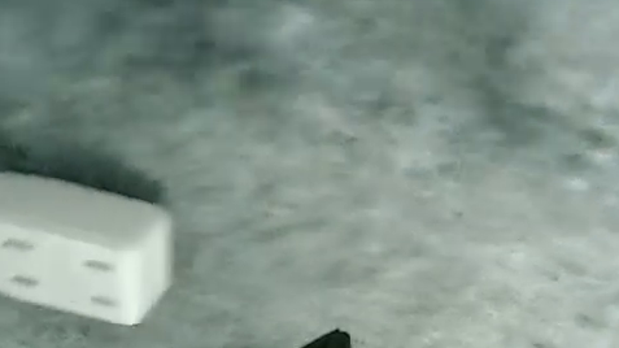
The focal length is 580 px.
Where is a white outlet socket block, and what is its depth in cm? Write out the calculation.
Position in the image: (69, 248)
Endpoints: (50, 306), (81, 185)
Size in the image = √((81 - 50)² + (306 - 185)²) = 125 px
Physical size ≈ 3.3 cm
Depth = focal length × physical size / size in the image = 580 × 3.3 / 125 = 15.3 cm
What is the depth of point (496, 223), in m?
0.161
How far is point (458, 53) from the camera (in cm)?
13.8
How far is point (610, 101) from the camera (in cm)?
14.3
